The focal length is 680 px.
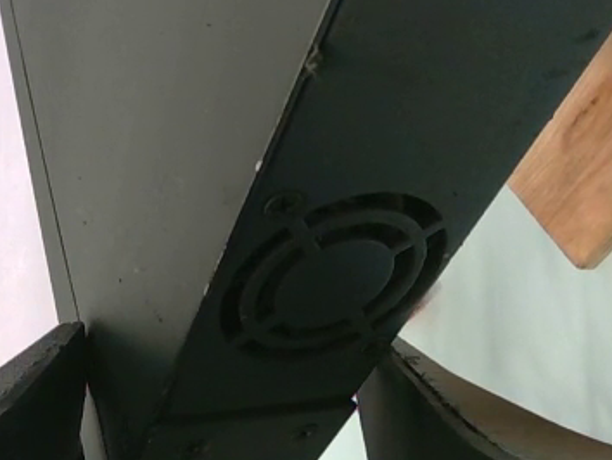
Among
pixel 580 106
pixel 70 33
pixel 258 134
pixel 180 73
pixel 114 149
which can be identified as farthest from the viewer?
pixel 580 106

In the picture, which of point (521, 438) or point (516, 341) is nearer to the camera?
point (521, 438)

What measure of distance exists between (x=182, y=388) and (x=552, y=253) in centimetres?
35.3

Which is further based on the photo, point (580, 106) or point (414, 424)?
point (580, 106)

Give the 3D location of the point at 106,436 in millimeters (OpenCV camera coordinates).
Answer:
(-40, 42, 134)

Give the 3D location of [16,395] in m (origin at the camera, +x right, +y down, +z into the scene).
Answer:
(-0.044, 0.025, 0.100)

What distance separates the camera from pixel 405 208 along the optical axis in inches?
3.91

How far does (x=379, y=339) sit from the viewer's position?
0.408ft

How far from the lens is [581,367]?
0.402 m

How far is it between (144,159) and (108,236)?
25mm

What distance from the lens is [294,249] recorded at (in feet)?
0.316

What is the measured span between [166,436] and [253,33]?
2.83 inches

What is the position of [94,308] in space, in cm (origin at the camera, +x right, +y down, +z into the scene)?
(-4.6, 1.7, 14.3)

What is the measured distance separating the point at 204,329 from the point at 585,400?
35.2 centimetres

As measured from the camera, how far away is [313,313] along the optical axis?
0.360 ft

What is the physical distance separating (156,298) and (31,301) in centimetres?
92.2

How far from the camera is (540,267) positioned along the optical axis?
0.428 m

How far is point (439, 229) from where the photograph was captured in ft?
0.349

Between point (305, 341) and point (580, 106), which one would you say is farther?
point (580, 106)

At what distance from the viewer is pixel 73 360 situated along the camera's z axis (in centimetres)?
13.2

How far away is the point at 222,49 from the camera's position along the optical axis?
0.093m

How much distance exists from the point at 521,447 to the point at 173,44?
7.7 centimetres

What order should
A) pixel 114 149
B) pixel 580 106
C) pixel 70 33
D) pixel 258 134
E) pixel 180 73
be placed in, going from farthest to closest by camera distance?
pixel 580 106, pixel 70 33, pixel 114 149, pixel 180 73, pixel 258 134
